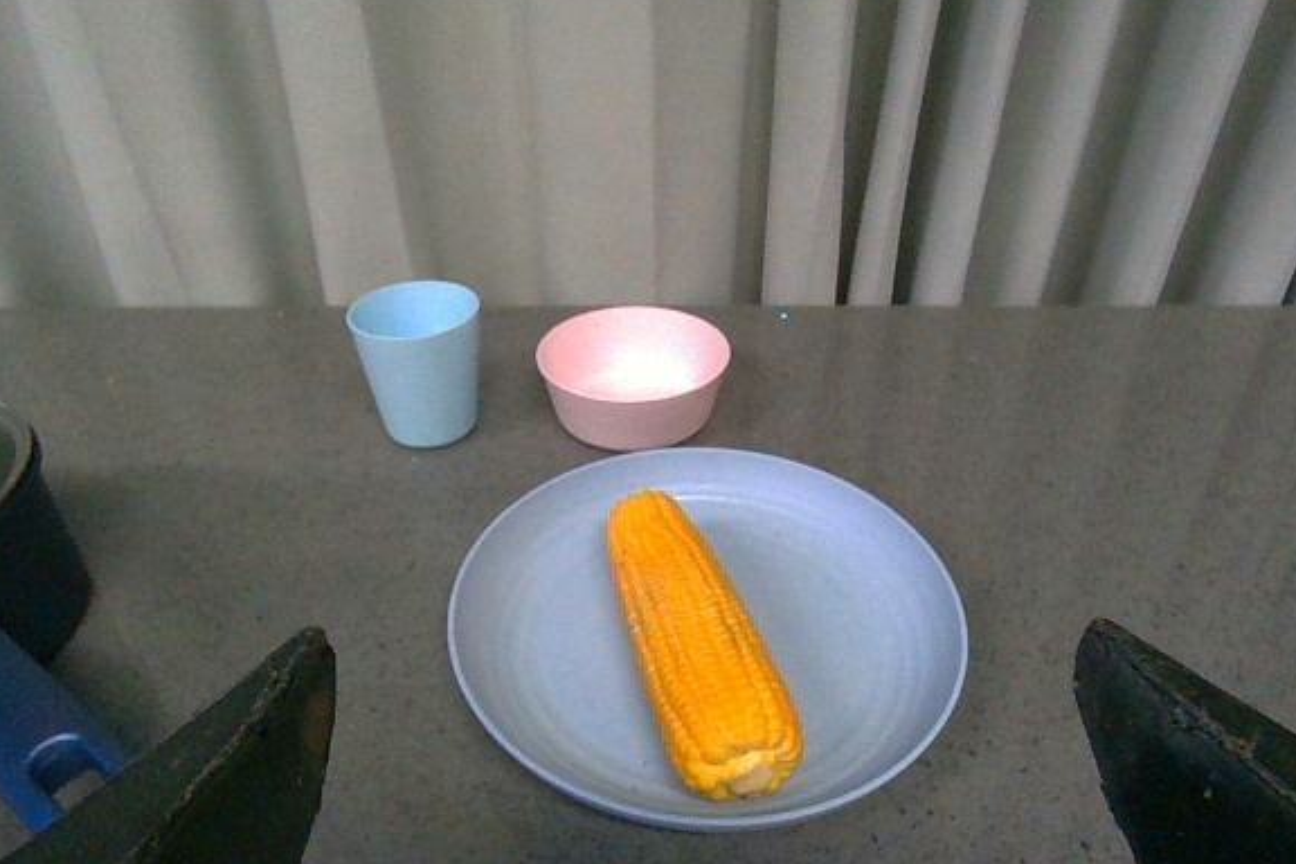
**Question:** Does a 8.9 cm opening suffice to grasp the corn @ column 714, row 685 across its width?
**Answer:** yes

